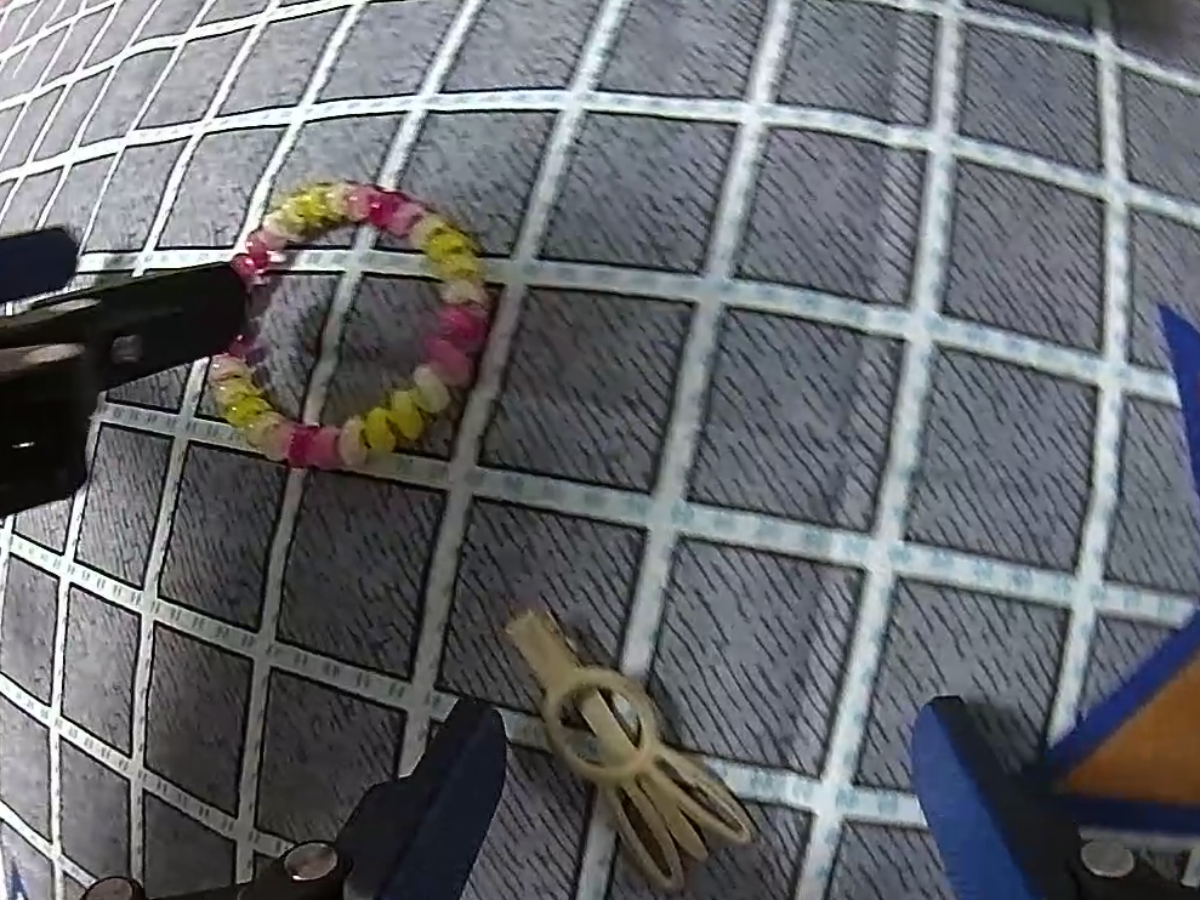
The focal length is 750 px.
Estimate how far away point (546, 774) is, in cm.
12.8
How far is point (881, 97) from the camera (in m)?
0.14
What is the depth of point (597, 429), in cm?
13.3
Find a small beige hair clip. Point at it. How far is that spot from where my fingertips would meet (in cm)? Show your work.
Where the fingertips would meet: pixel (713, 729), depth ~ 12.9 cm
Small beige hair clip: pixel (661, 797), depth ~ 12.5 cm
Forward = object depth - fingertip depth = 12.5 - 12.9 = -0.4 cm
Right of the fingertips ~ -0.9 cm
Down from the fingertips ~ 1.1 cm
Distance = sqrt(forward**2 + right**2 + down**2) = sqrt((-0.4)**2 + (-0.9)**2 + 1.1**2) = 1.5 cm
